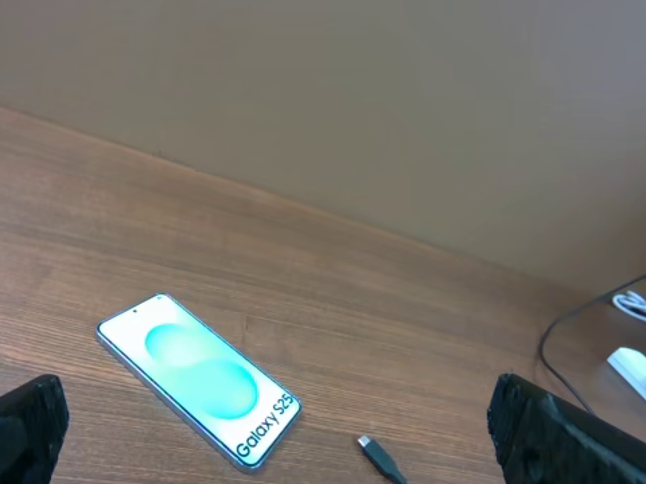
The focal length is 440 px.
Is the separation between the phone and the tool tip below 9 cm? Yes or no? no
